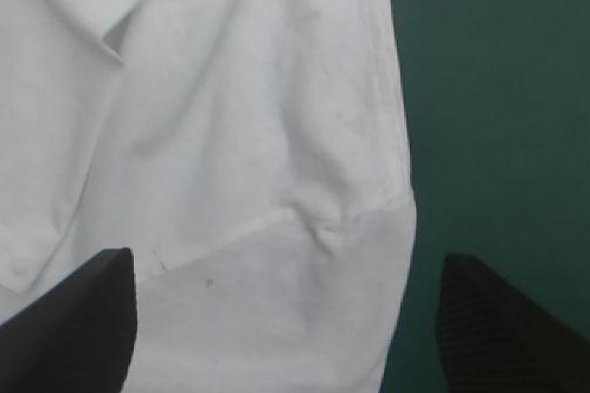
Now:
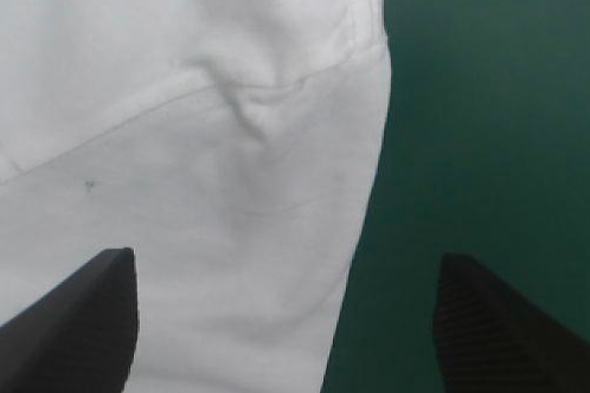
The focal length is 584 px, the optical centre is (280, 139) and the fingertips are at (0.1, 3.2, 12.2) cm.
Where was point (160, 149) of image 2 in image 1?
[260, 260]
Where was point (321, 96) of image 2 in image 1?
[370, 228]
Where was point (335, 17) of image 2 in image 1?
[380, 179]
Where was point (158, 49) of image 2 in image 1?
[265, 195]
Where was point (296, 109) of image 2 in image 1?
[354, 236]
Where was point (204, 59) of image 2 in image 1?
[294, 202]
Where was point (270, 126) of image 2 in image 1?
[336, 246]
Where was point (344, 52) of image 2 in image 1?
[385, 201]
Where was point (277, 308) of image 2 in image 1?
[334, 379]
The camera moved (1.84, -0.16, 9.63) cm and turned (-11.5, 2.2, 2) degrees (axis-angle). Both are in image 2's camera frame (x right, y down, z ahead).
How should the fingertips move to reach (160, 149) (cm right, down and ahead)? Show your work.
Match in image 1: (260, 260)
Lens distortion: small
Corrected for the turn = (260, 260) rotated by (11.5, -2.2, -2) degrees = (240, 142)
Disparity in x = 240 - 160 = 80 px
Pixels from centre = 240 - 280 = -40 px
Depth = (focal length * move right - pixels from centre * move ahead) / disparity = (584 * 1.84 - (-40) * 9.63) / 80 = (1074.56 - (-385.2)) / 80 = 1459.76 / 80 = 18.2 cm
Right of the camera = (x - centre x) * depth / focal length = (160 - 280) * 18.2 / 584 = -3.7 cm
Down from the camera = (y - centre y) * depth / focal length = (149 - 139) * 18.2 / 584 = 0.3 cm
Offset = (right, down, depth) - fingertips = (-3.7, 0.3, 18.2) - (0.1, 3.2, 12.2) = (-3.8, -2.9, 6.0) cm
Between the fingers? no
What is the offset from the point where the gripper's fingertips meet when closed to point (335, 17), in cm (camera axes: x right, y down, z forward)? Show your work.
Match in image 1: (380, 179)
Lens distortion: small
Corrected for the turn = (380, 179) rotated by (11.5, -2.2, -2) degrees = (357, 58)
Disparity in y = 58 - 17 = 41 px
Pixels from centre = 58 - 139 = -81 px
Depth = (focal length * move down - pixels from centre * move ahead) / disparity = (584 * (-0.16) - (-81) * 9.63) / 41 = (-93.44 - (-780.03)) / 41 = 686.59 / 41 = 16.7 cm
Right of the camera = (x - centre x) * depth / focal length = (335 - 280) * 16.7 / 584 = 1.6 cm
Down from the camera = (y - centre y) * depth / focal length = (17 - 139) * 16.7 / 584 = -3.5 cm
Offset = (right, down, depth) - fingertips = (1.6, -3.5, 16.7) - (0.1, 3.2, 12.2) = (1.5, -6.7, 4.5) cm
Between the fingers? no
